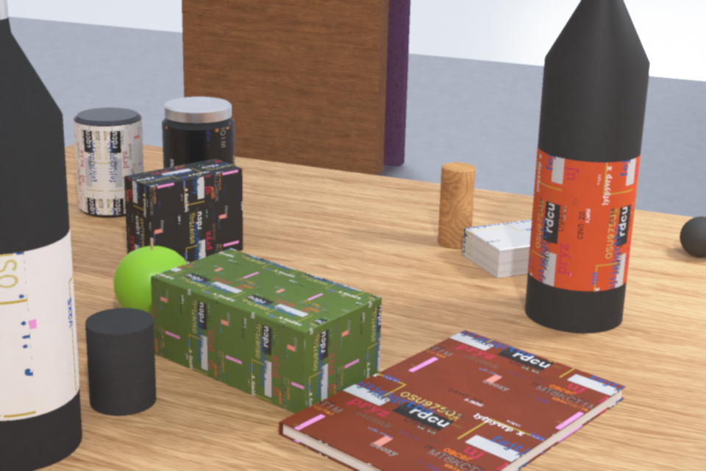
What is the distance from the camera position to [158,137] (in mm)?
4130

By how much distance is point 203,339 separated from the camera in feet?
2.941

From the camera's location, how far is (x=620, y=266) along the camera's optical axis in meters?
0.994

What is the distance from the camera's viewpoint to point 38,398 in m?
0.753

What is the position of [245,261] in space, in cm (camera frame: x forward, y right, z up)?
(95.5, -8.9, -2.2)

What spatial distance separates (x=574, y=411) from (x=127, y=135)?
2.048ft

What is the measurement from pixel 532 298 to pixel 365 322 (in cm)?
20.8

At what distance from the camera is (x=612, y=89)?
0.931 meters

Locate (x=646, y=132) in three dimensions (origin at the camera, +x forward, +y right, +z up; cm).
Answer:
(436.5, 112.1, 39.1)

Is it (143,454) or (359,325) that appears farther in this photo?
(359,325)

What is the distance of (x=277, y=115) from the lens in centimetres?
377.2

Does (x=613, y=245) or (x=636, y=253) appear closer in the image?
(x=613, y=245)

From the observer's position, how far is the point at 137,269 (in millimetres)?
975

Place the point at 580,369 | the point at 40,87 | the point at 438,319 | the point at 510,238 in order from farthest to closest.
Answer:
the point at 510,238, the point at 438,319, the point at 580,369, the point at 40,87

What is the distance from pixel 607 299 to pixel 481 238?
18.3 centimetres

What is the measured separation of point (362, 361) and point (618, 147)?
0.918 ft

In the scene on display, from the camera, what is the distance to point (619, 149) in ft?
3.119
